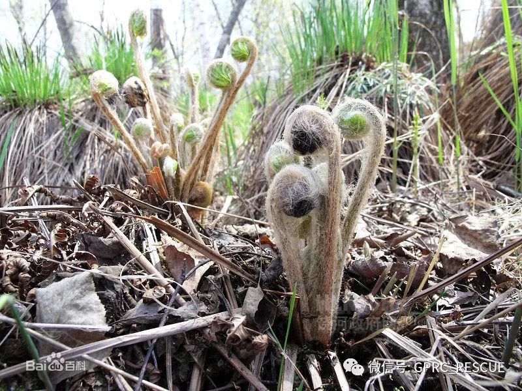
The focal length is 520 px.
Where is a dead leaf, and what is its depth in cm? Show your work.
Location: (71, 312)
Edge pixels: (70, 376), (71, 277)
Span in pixels = sqrt((71 - 70)^2 + (376 - 277)^2) = 99 px
True span: about 5.6 cm
Distance from the camera = focal length * true span / span in pixels = 520 * 5.6 / 99 = 29.4 cm
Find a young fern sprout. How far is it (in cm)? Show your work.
Location: (320, 202)
Edge pixels: (306, 337), (339, 104)
Span in pixels = sqrt((339 - 306)^2 + (337 - 104)^2) = 235 px
True span: about 13.7 cm
Distance from the camera = focal length * true span / span in pixels = 520 * 13.7 / 235 = 30.3 cm
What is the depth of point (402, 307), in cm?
32.4
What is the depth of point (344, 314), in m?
0.33
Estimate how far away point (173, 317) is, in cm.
30.8
